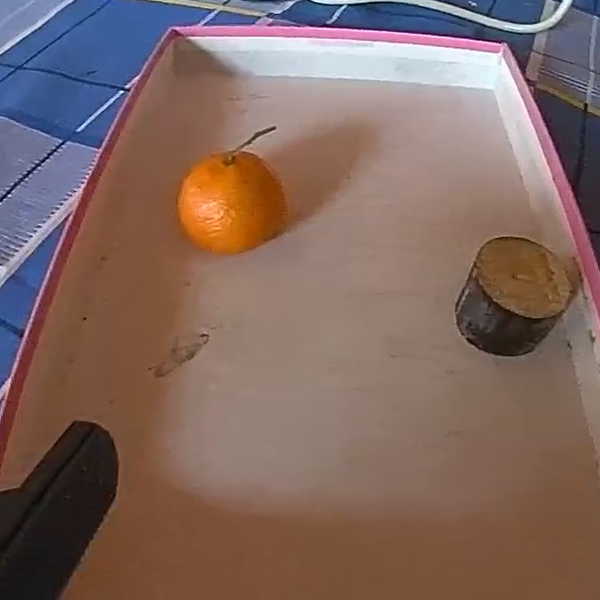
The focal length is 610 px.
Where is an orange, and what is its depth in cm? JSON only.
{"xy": [230, 198], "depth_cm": 21.3}
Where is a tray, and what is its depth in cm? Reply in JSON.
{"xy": [356, 507], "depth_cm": 16.8}
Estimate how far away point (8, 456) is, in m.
0.14
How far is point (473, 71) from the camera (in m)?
0.32
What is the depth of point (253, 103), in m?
0.30
